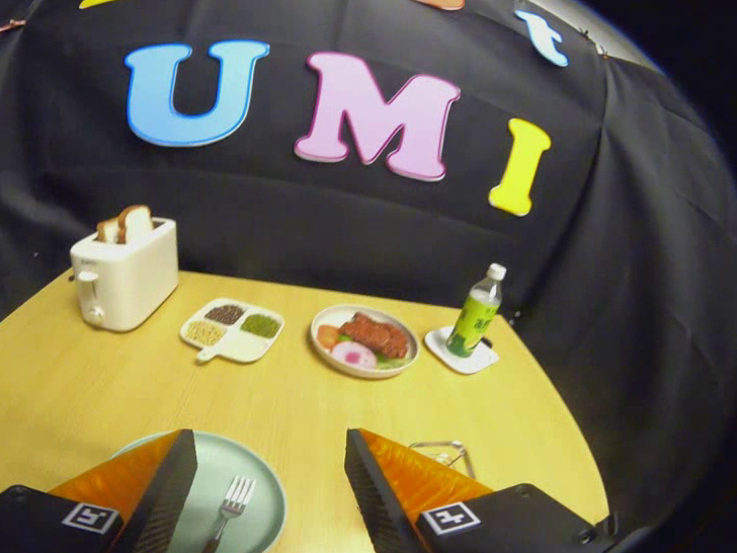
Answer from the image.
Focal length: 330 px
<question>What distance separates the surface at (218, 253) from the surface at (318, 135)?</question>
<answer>Just about 0.406 m.</answer>
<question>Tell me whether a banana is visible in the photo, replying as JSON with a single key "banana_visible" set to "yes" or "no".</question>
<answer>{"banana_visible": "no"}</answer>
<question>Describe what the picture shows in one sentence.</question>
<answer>A two-fingered gripper with orange pads is held over a light wooden table with a toaster holding bread, a divided dish, a plate of food, a bottle and a fork on a plate, in front of a black backdrop with colourful letters.</answer>
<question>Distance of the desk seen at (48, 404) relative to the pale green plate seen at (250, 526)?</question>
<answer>Best guess: 0.331 m.</answer>
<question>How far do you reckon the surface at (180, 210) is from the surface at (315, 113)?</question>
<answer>Looks like 0.404 m.</answer>
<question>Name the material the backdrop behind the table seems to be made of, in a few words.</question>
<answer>Dark fabric</answer>
